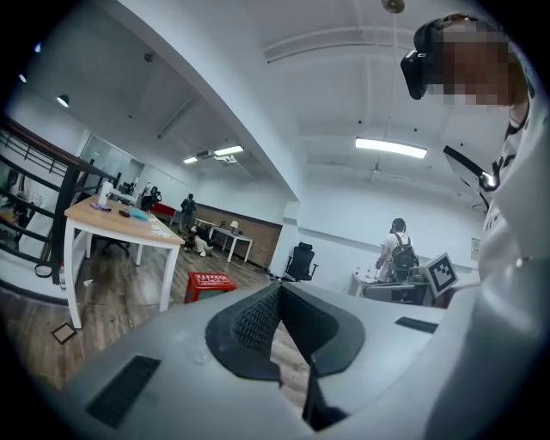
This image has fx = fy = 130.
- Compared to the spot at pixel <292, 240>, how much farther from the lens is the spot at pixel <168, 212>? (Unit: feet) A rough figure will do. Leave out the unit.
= 5
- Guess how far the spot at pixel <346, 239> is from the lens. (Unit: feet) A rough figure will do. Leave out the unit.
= 9
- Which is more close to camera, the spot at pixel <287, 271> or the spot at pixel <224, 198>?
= spot at pixel <287, 271>
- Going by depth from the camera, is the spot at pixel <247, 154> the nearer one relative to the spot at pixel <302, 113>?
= No
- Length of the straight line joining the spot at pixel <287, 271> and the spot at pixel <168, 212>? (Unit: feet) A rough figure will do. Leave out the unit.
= 19
